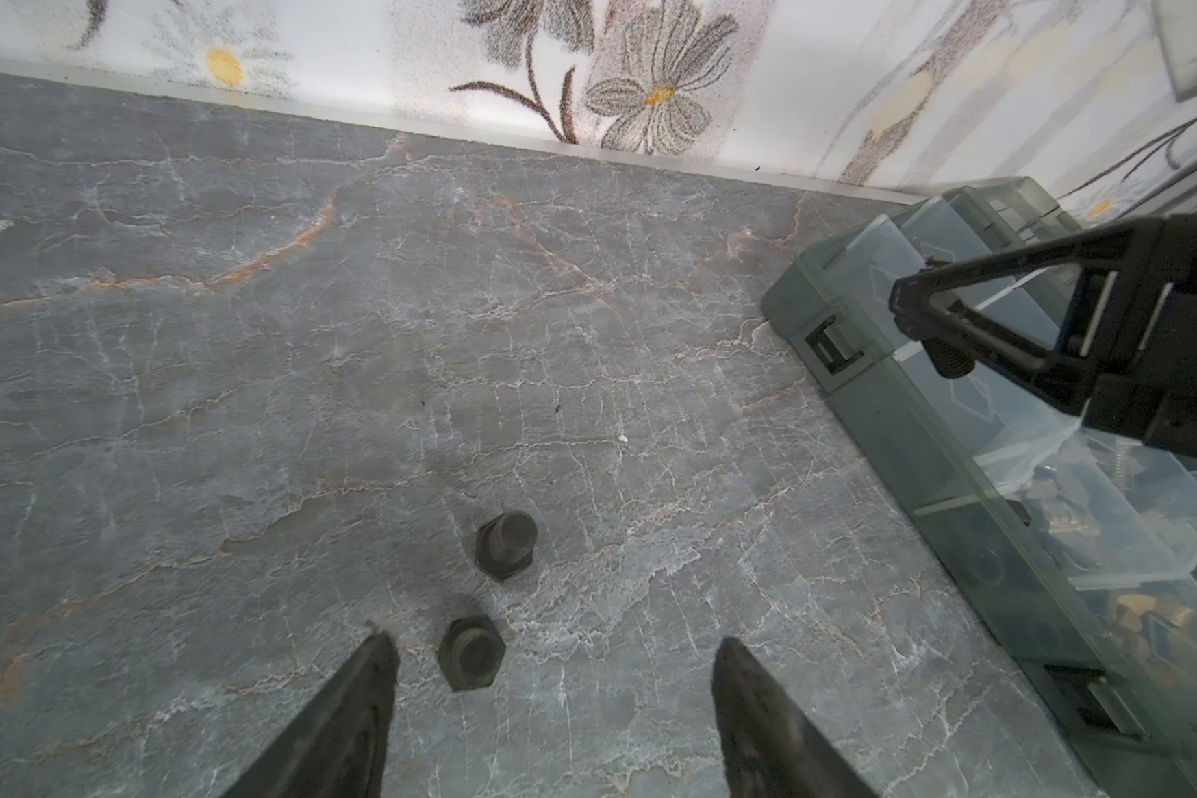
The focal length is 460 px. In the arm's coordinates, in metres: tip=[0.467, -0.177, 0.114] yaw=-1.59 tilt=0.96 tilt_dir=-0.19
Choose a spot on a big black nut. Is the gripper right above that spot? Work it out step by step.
Big black nut: pixel (468, 655)
Where the gripper would land: (502, 655)
Offset right in the picture: about -0.011 m
Offset up in the picture: about 0.001 m
Picture right, in the arm's axes = (cos(yaw), sin(yaw)) = (cos(-1.59), sin(-1.59)) = (-0.019, -1.000)
Picture up, in the arm's axes = (-sin(yaw), cos(yaw)) = (1.000, -0.019)
Move = offset right * picture right + offset up * picture up = -0.011 * (-0.019, -1.000) + 0.001 * (1.000, -0.019) = (0.001, 0.011) m
Target = tip + move = (0.467, -0.177) + (0.001, 0.011) = (0.468, -0.166) m
Length of the move = sqrt(0.001^2 + 0.011^2) = 0.011 m
Lined up (within 0.02 m)? 0.011 < 0.02, so yes
